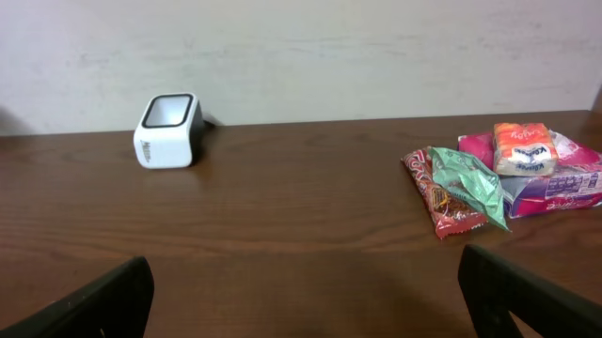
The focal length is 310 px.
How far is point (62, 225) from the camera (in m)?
0.38
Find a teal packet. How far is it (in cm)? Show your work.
Location: (463, 175)
Opposite edges: (430, 151), (502, 203)
Apparent size = √((502 − 430)² + (203 − 151)²) = 89 px
Physical size ≈ 10.7 cm
Depth = focal length × physical size ÷ apparent size = 310 × 10.7 ÷ 89 = 37.3 cm
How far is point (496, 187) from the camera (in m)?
0.33
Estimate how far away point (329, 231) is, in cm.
34.6
